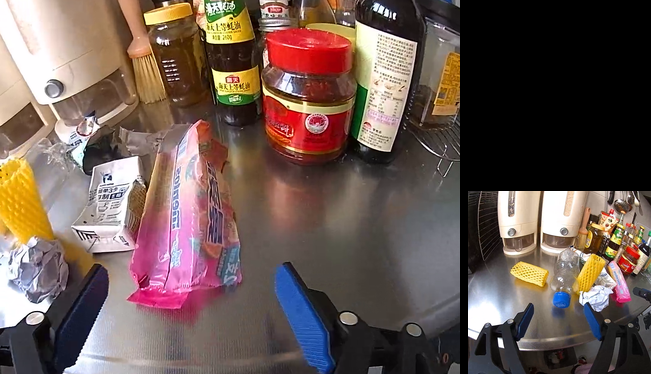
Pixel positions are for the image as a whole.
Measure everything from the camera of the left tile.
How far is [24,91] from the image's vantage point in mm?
287

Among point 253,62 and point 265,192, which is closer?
point 265,192

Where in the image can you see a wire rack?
[459, 145]

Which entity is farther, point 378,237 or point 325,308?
point 378,237

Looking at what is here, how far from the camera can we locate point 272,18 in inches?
8.51

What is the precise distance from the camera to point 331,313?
0.250 feet

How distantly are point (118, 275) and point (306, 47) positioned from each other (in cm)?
22.0

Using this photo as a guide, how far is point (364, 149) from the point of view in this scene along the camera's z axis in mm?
227

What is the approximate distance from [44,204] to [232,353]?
259 millimetres

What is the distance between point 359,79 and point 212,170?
15.4cm

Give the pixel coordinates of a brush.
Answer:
(140,45)

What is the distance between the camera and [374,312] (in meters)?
0.139

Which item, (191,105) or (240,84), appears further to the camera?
(191,105)

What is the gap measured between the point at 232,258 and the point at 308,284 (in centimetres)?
5.7

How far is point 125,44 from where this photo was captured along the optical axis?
0.310m

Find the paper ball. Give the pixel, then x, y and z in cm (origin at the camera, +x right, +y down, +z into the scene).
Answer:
(37, 268), at (-13.4, 5.7, 13.5)

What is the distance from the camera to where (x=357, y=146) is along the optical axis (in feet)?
0.765

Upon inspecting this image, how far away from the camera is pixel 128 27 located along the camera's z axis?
12.05 inches

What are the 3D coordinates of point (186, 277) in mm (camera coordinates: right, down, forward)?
(-27, 57, 152)

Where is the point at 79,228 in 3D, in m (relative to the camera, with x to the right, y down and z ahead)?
(-0.113, 0.031, 0.166)

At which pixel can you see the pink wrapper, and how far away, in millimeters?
(185, 219), 175 millimeters
